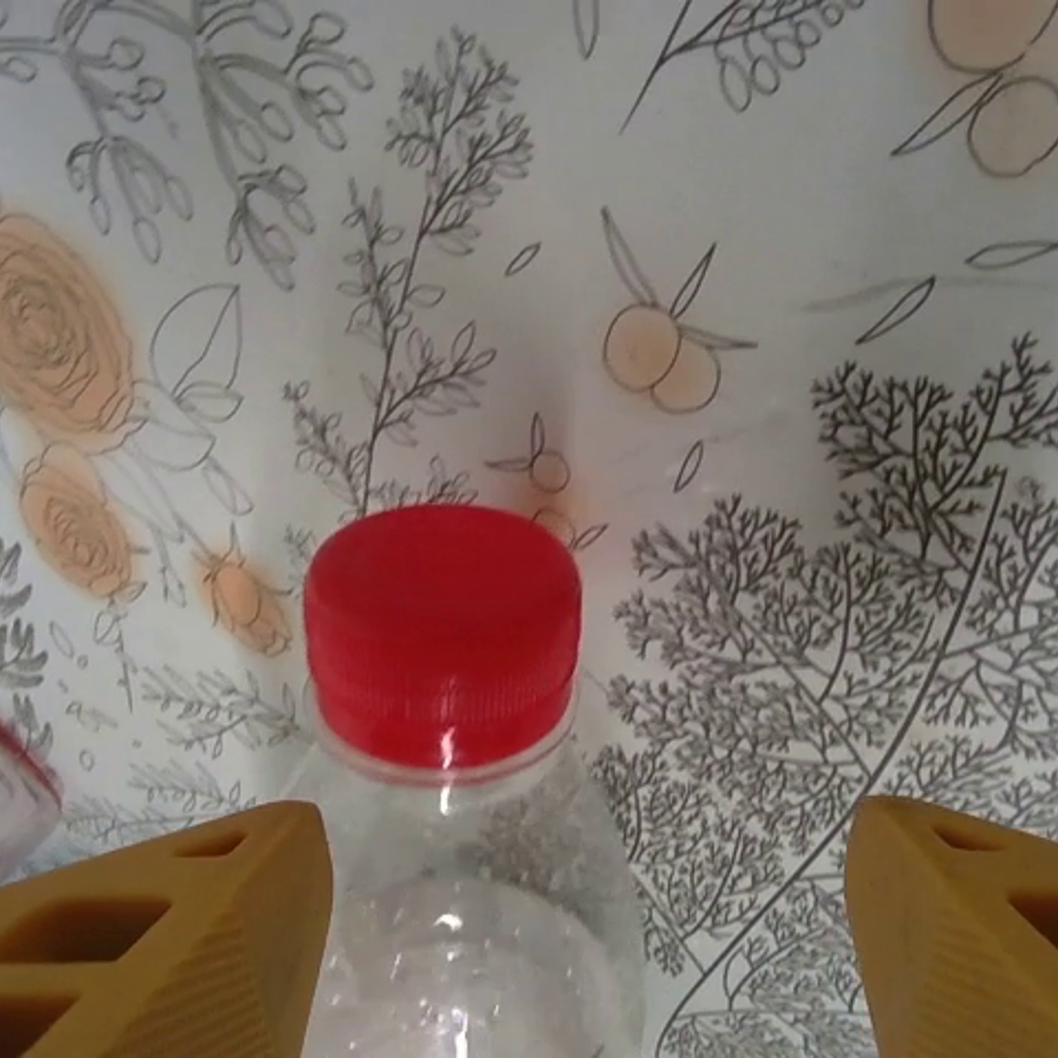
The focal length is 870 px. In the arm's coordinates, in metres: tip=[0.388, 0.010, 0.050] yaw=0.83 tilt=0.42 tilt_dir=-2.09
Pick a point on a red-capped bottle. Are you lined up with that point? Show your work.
Red-capped bottle: pixel (466, 666)
Spot straight below the gripper: (694, 642)
Offset right in the picture ≈ -0.014 m
Offset up in the picture ≈ 0.020 m (measured parallel to the ground, though from here the point appears below the landing spot)
Picture right, in the arm's axes = (cos(yaw), sin(yaw)) = (cos(0.83), sin(0.83)) = (0.675, 0.738)
Picture up, in the arm's axes = (-sin(yaw), cos(yaw)) = (-0.738, 0.675)
Move = offset right × picture right + offset up × picture up = -0.014 × (0.675, 0.738) + 0.020 × (-0.738, 0.675) = (-0.024, 0.003) m
Target = tip + move = (0.388, 0.010) + (-0.024, 0.003) = (0.364, 0.013) m
Length of the move = √((-0.024)² + 0.003²) = 0.024 m
Lined up (within 0.02 m)? 0.024 ≥ 0.02, so no
